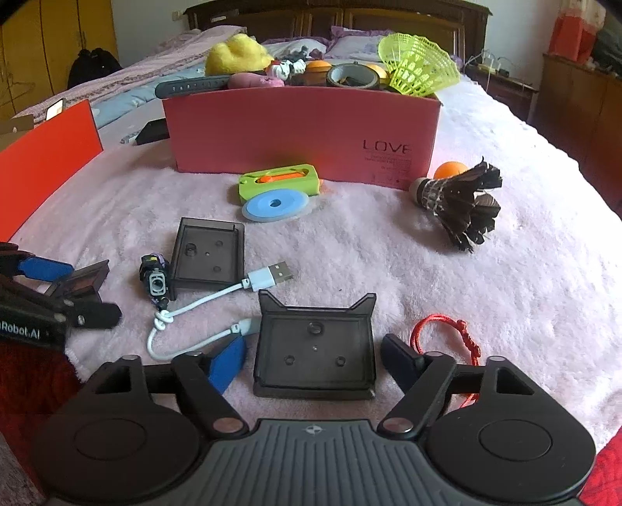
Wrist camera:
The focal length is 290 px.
How much deeper does the pink box at pixel x=303, y=132 sit in the image than the small black connector at pixel x=156, y=280?
Answer: Roughly 75 mm
How far does the camera sit from the black shuttlecock at pixel x=459, y=202?
Answer: Roughly 181 mm
Which one's nearer, the surface at x=435, y=477 or the blue disc at pixel x=276, y=204?
Answer: The surface at x=435, y=477
Of the two, the surface at x=107, y=368 and the surface at x=144, y=242, which is closest to the camera?
Answer: The surface at x=107, y=368
Relative to the camera, is the green case at pixel x=280, y=183 nearer than the surface at x=348, y=240? True or false?
Answer: False
